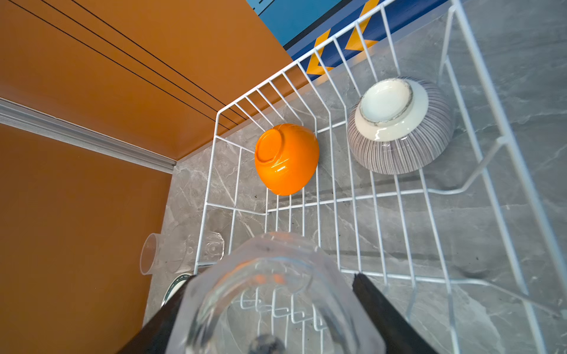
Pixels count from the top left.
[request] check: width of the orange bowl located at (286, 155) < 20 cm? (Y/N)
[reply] Y.
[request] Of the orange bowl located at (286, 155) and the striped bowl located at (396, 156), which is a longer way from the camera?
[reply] orange bowl
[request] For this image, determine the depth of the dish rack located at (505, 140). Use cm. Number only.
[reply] 11.8
